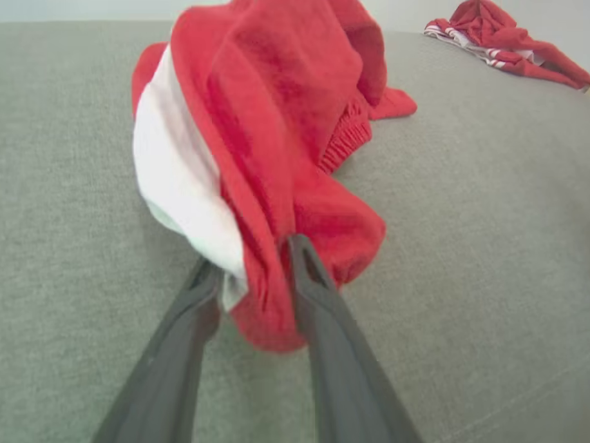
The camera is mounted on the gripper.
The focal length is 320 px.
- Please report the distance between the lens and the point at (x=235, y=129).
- 4.1 inches
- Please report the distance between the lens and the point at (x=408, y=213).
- 7.4 inches
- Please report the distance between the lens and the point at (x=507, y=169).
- 9.7 inches
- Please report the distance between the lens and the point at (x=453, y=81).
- 13.5 inches
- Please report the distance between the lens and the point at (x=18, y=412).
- 3.4 inches
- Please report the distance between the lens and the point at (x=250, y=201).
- 3.9 inches
